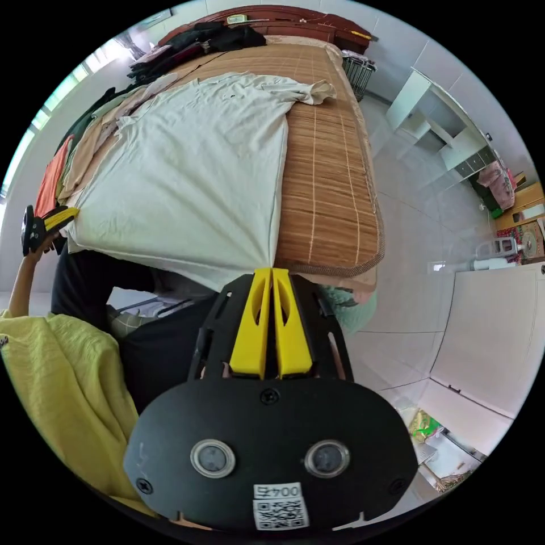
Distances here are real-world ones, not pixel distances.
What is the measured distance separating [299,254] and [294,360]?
13.8cm

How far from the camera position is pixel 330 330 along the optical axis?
0.073 m

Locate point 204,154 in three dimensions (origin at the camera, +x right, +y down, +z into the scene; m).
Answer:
(-0.121, -0.210, 0.211)

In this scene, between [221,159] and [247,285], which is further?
[221,159]

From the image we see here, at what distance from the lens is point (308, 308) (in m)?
0.084

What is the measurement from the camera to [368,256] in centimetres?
18.0

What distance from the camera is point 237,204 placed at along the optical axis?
0.627 feet

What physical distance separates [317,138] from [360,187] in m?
0.131

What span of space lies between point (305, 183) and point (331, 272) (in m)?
0.133

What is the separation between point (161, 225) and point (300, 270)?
0.678ft

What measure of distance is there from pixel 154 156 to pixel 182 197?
0.170m

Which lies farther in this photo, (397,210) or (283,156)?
(397,210)

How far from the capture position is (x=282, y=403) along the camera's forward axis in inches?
1.66

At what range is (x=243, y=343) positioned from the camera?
6.7 centimetres

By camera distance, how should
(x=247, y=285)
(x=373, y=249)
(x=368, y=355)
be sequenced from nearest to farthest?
(x=247, y=285) → (x=373, y=249) → (x=368, y=355)

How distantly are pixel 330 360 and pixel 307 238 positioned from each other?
0.151 m

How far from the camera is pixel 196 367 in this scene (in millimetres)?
58

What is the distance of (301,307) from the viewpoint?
8.5cm

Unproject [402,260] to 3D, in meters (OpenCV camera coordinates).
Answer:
(0.798, -0.096, 0.785)

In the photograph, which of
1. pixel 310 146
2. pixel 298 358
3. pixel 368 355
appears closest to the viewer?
pixel 298 358

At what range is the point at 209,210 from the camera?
190 mm

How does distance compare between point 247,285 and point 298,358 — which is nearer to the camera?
point 298,358

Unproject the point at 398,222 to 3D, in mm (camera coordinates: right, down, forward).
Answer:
(819, -346, 807)
